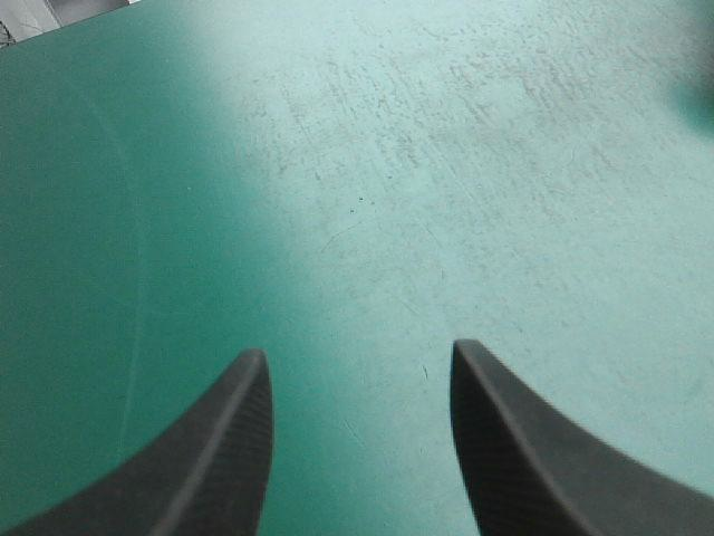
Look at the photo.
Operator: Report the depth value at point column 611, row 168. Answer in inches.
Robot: 15.5 inches.
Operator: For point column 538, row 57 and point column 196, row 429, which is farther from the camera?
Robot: My answer is point column 538, row 57.
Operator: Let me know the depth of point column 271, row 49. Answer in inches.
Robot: Maybe 22.1 inches.
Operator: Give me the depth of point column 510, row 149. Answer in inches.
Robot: Roughly 16.7 inches.
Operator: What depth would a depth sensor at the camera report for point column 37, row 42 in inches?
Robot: Point column 37, row 42 sits about 25.6 inches away.
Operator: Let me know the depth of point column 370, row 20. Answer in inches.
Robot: Somewhere near 22.1 inches.
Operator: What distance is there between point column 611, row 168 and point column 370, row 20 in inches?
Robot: The distance is about 11.5 inches.
